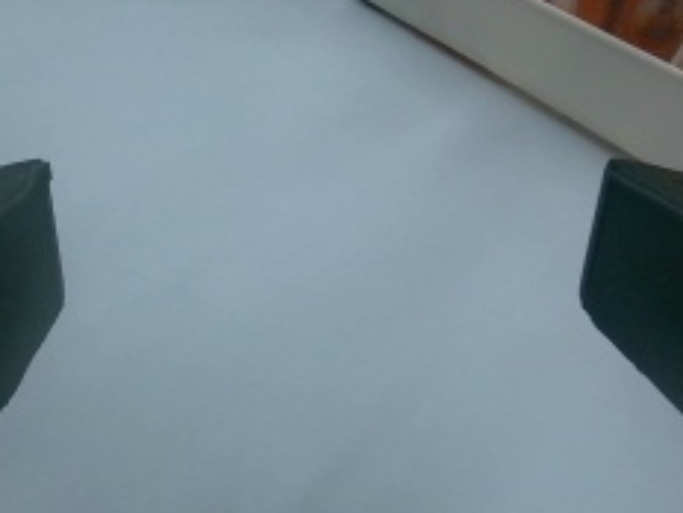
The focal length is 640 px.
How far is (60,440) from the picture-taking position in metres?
0.17

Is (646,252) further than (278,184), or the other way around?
(278,184)

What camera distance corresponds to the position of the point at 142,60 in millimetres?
298

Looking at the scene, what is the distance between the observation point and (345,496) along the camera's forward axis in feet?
0.59

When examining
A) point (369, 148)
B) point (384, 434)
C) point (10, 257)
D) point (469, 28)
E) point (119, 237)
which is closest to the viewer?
point (10, 257)

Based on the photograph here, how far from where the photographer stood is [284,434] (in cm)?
18.9

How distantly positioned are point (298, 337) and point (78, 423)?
7.3cm

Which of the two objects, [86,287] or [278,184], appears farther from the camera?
[278,184]

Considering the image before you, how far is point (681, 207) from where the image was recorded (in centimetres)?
8.4

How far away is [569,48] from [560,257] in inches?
3.98

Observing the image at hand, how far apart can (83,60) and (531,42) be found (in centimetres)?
21.2

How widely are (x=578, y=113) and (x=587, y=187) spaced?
42 millimetres

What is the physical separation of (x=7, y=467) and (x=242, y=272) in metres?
0.10

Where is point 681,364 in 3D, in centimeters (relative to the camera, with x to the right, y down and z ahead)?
(4.3, 1.3, 8.6)

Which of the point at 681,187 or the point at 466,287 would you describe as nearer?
the point at 681,187

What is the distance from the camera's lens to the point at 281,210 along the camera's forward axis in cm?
24.9

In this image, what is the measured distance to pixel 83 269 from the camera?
0.21m

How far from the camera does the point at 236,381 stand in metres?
0.20

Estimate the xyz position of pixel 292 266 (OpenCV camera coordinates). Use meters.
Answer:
(-0.018, 0.004, 0.232)

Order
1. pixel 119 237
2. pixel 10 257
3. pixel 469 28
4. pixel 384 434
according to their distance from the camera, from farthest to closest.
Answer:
pixel 469 28 > pixel 119 237 > pixel 384 434 > pixel 10 257

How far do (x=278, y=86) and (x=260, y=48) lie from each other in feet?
0.11

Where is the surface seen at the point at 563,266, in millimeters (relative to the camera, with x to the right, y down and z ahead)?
(85, 4, 257)

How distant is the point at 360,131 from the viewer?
29.1cm
